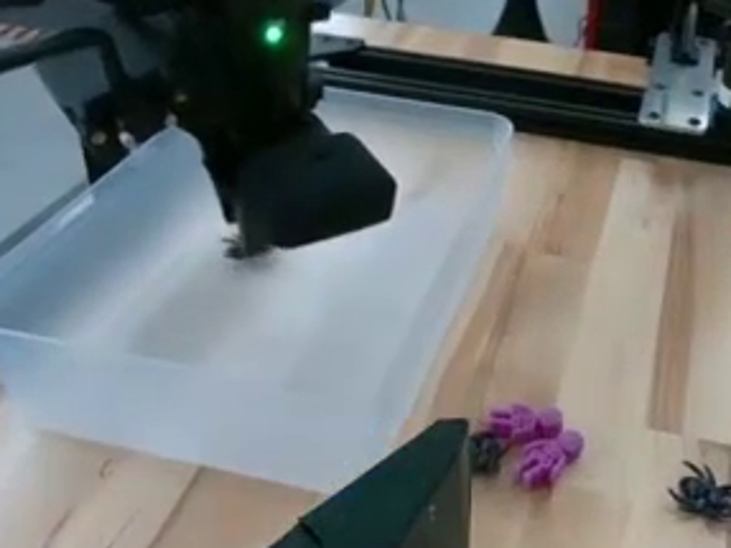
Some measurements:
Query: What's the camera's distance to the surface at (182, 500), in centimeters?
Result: 36.1 cm
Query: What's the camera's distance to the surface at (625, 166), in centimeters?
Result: 57.1 cm
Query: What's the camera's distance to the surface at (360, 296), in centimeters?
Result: 46.3 cm
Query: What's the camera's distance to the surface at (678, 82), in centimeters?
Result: 62.3 cm
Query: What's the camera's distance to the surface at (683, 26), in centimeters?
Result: 69.1 cm
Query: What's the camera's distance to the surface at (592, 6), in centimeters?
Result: 241.4 cm
